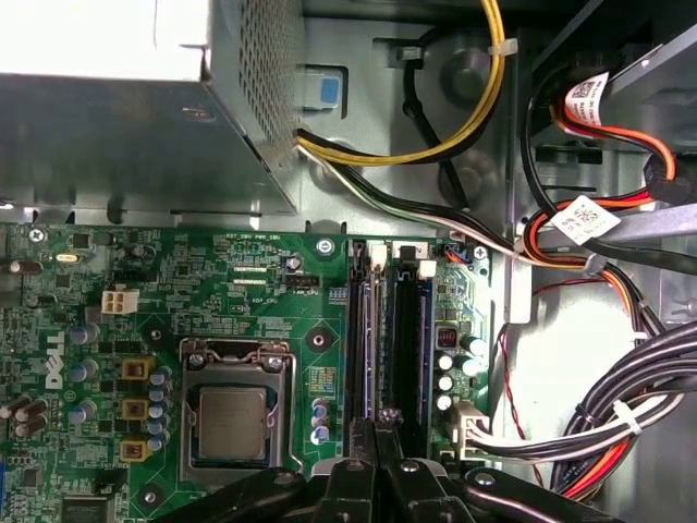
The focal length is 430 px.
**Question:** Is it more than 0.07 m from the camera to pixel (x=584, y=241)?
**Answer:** Yep.

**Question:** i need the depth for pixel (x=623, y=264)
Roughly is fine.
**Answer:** 0.19 m.

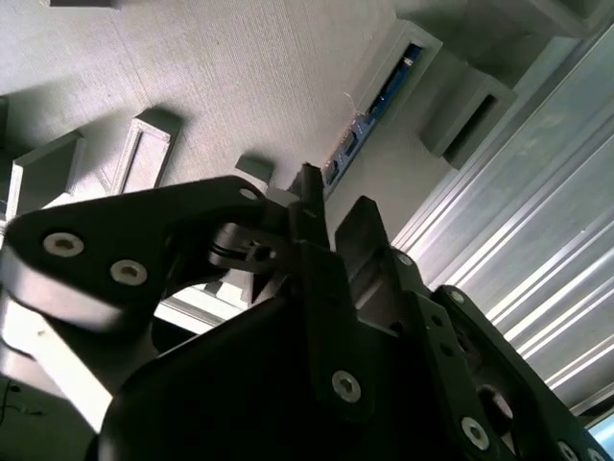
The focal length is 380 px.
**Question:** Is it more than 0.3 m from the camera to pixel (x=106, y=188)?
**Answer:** Nope.

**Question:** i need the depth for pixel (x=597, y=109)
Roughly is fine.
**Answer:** 0.17 m.

